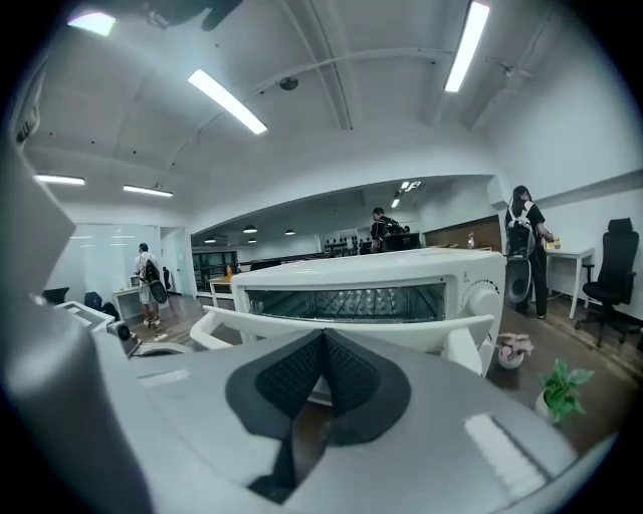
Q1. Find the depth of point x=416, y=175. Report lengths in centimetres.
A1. roughly 216.3 centimetres

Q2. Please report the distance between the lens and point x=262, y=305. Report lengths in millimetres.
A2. roughly 294 millimetres

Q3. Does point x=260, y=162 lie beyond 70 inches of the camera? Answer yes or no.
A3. yes

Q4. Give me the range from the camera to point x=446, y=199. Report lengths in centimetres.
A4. roughly 331.2 centimetres

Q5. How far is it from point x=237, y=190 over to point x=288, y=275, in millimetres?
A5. roughly 3869 millimetres

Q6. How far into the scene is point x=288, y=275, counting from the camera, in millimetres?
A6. roughly 214 millimetres

